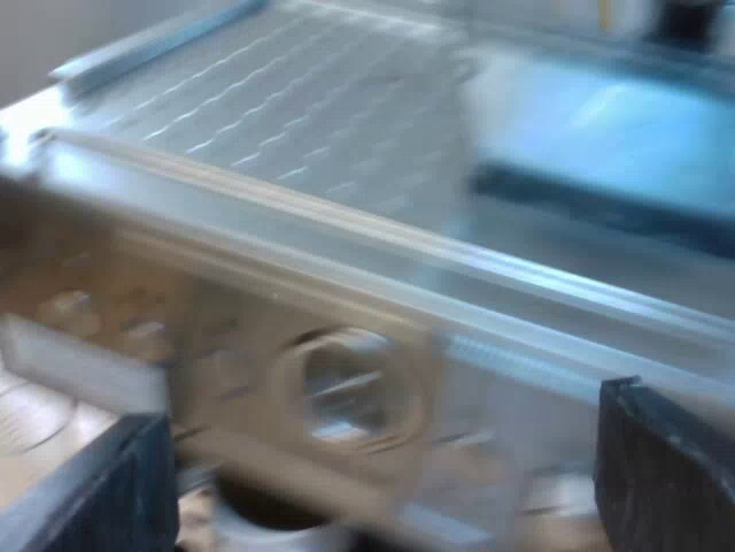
Please estimate how far the point at (589, 327) lies from the point at (124, 269). Use cm. -> 13.7
Looking at this photo, what's the depth of the point at (525, 305) in cm? -> 19.1
Can you tell how much farther the camera is from the point at (100, 188) than from the point at (606, 511) in cm? -> 10.7
So how far away from us is the point at (476, 267) in this picture in cm? -> 19.6
Please report the distance between the lens and the point at (124, 269). Use cm. -> 21.5
From the camera, how far is the point at (589, 327) in cm? -> 18.5
